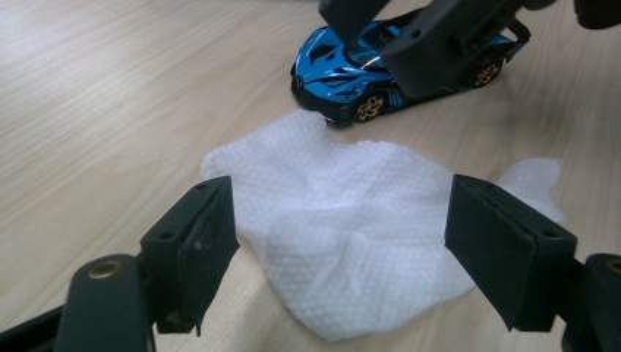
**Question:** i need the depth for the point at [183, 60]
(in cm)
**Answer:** 21.7 cm

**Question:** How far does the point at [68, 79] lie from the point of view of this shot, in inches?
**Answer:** 7.9 in

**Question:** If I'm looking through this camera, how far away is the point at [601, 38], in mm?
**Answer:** 262 mm

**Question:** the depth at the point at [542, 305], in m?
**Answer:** 0.066 m

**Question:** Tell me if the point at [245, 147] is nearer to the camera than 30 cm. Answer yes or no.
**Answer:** yes

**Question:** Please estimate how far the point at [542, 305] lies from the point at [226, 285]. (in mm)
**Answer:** 110 mm

